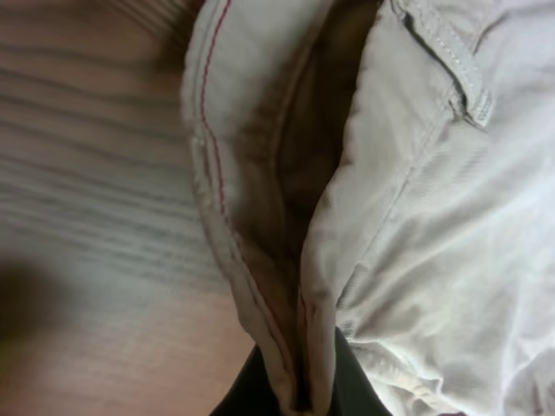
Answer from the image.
the spot at (16,358) vs the spot at (61,95) farther:
The spot at (16,358).
the spot at (16,358) → the spot at (61,95) length:
4.5 inches.
the spot at (327,139) z-depth:
6.1 inches.
the spot at (117,168) z-depth:
5.6 inches.
